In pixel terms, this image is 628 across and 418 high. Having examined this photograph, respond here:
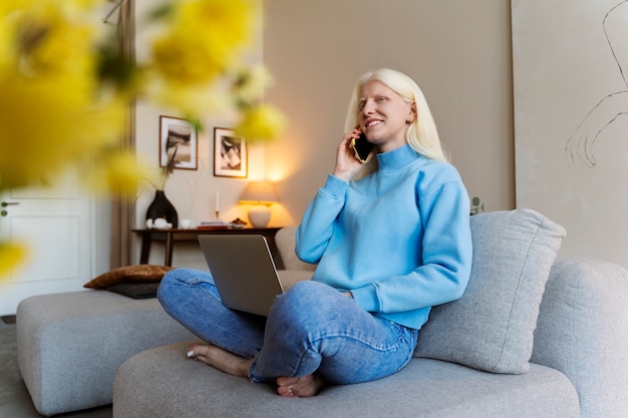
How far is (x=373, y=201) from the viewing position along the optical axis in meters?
1.58

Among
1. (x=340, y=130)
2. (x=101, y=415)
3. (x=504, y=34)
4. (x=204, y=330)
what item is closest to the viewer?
(x=204, y=330)

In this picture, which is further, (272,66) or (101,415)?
(272,66)

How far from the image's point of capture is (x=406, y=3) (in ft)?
11.8

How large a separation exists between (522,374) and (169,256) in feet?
10.7

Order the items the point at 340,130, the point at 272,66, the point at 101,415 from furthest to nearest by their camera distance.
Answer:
the point at 272,66, the point at 340,130, the point at 101,415

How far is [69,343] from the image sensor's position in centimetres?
210

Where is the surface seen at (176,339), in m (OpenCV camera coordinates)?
(-0.60, 0.57, 2.33)

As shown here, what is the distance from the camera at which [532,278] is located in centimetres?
134

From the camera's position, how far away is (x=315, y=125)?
4496 mm

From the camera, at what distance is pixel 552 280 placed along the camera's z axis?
1.45 metres

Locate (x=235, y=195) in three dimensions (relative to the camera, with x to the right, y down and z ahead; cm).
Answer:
(-74, -12, 500)

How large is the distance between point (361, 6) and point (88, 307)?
2.89 meters

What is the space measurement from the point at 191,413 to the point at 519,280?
855mm

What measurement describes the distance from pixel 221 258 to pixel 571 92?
2057 millimetres

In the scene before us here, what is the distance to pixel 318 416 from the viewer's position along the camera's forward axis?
1.05 m

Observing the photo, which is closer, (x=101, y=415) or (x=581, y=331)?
(x=581, y=331)

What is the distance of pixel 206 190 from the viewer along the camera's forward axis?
4.84 m

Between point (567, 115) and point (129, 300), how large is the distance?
231 cm

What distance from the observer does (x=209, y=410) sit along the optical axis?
1163 millimetres

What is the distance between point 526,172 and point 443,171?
5.05 feet

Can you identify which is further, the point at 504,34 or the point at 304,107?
the point at 304,107

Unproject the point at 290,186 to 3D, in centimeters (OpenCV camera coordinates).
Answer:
(-22, -20, 485)
